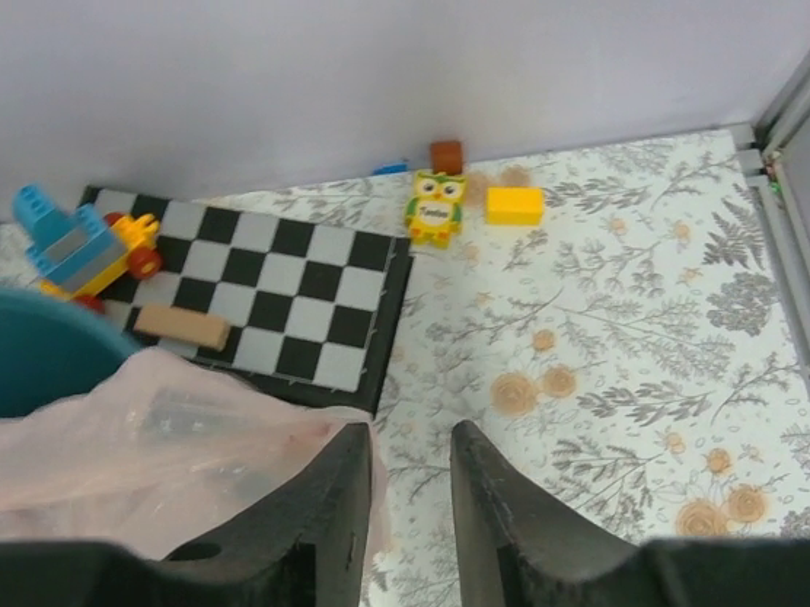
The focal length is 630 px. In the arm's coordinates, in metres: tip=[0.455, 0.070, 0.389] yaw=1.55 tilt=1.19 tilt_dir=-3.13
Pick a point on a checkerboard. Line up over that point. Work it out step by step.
Checkerboard: pixel (271, 306)
Going straight down, the gripper lands at: (453, 524)
Offset right in the image ≈ -0.151 m
Offset up in the image ≈ 0.180 m
Image right, in the arm's axes = (cos(yaw), sin(yaw)) = (cos(1.55), sin(1.55)) = (0.021, 1.000)
Image up, in the arm's axes = (-sin(yaw), cos(yaw)) = (-1.000, 0.021)
Move = offset right × image right + offset up × image up = -0.151 × (0.021, 1.000) + 0.180 × (-1.000, 0.021) = (-0.183, -0.147) m
Goal = tip + move = (0.455, 0.070) + (-0.183, -0.147) = (0.272, -0.077) m
Distance to move = √((-0.183)² + (-0.147)²) = 0.235 m
Lined up already (within 0.02 m)? 0.235 ≥ 0.02, so no
